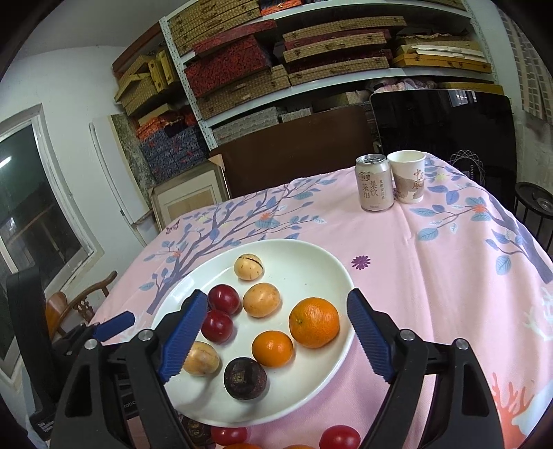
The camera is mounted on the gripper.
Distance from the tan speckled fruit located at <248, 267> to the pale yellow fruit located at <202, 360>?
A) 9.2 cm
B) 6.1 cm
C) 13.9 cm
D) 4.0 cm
C
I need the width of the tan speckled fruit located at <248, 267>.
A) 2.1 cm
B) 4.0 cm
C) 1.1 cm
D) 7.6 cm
B
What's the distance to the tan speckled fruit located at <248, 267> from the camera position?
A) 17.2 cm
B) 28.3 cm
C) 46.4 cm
B
